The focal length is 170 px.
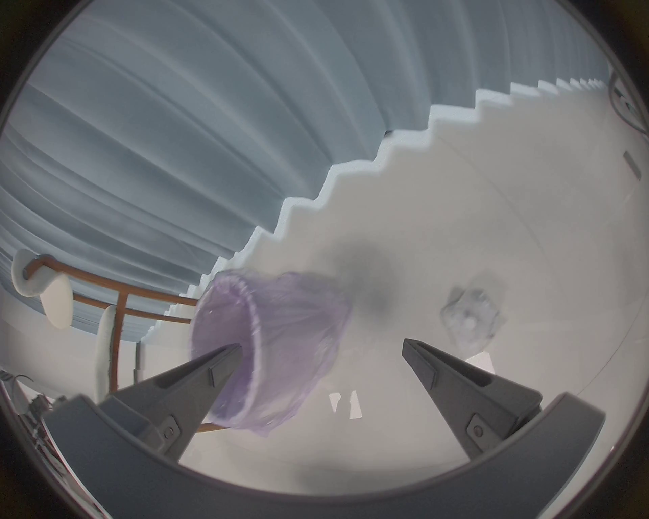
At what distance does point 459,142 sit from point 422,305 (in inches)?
17.27

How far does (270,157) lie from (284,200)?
0.236 metres

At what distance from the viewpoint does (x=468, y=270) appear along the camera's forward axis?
10.97 inches

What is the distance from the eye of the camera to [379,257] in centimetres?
39.1

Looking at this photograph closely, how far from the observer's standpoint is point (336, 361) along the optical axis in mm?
362

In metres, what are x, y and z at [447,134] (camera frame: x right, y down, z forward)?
(0.347, -0.354, 0.362)

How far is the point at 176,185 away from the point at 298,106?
418mm

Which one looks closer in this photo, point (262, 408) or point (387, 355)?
point (262, 408)

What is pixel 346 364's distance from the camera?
348mm

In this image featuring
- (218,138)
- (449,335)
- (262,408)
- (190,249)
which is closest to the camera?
(262,408)

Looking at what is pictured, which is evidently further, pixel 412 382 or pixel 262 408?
pixel 412 382

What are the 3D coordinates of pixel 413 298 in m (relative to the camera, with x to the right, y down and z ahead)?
(0.179, 0.076, 0.324)

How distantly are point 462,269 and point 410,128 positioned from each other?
40.4cm

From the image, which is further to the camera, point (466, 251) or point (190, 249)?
point (190, 249)

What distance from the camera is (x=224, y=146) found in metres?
0.393

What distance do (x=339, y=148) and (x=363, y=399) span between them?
632mm

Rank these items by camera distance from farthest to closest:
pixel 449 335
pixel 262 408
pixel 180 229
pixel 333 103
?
pixel 180 229 → pixel 333 103 → pixel 449 335 → pixel 262 408

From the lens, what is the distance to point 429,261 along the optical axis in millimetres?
328

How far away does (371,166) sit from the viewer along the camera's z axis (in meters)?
0.475

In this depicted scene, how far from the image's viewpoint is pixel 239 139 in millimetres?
342

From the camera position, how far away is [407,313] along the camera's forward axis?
32.1 cm

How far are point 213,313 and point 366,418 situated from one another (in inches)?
14.87

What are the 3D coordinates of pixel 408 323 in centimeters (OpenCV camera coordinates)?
(16.6, 12.3, 31.3)
